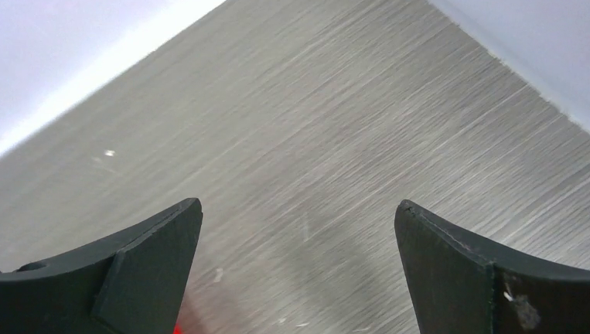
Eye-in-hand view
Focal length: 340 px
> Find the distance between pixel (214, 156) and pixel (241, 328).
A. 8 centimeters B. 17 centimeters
B
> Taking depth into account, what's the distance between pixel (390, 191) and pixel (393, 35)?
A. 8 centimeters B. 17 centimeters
B
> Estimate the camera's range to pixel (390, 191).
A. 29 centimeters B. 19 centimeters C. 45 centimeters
A
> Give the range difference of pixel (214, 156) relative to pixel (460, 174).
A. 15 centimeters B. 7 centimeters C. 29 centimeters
B
